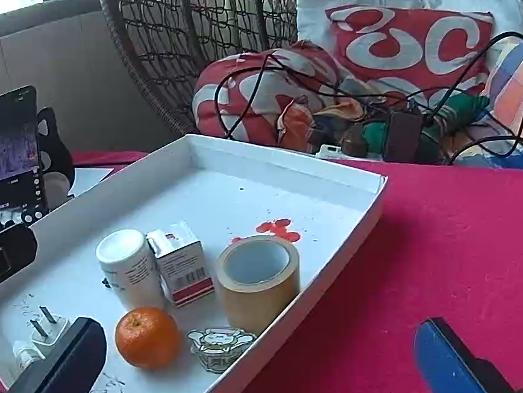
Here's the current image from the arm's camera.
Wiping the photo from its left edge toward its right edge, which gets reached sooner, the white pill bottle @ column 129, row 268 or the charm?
The white pill bottle

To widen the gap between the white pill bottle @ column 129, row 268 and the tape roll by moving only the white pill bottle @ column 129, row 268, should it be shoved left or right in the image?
Left

